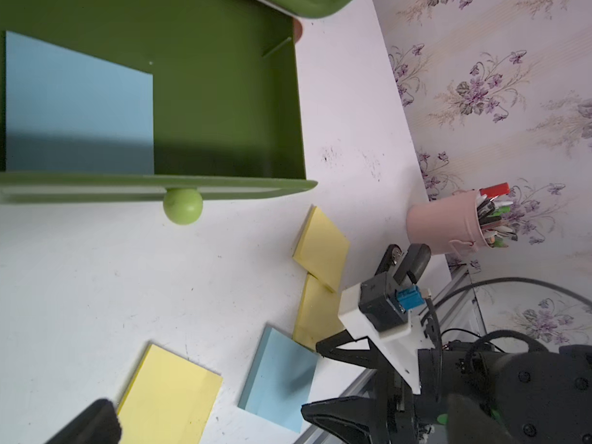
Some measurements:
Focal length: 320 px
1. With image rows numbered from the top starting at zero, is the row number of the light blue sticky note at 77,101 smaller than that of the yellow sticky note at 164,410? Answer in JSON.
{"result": "yes"}
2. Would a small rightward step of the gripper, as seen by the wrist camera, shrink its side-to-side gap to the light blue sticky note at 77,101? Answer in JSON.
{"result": "no"}
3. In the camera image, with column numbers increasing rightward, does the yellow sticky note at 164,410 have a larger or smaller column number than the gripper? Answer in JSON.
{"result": "smaller"}
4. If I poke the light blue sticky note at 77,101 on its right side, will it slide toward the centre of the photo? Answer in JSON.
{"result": "no"}
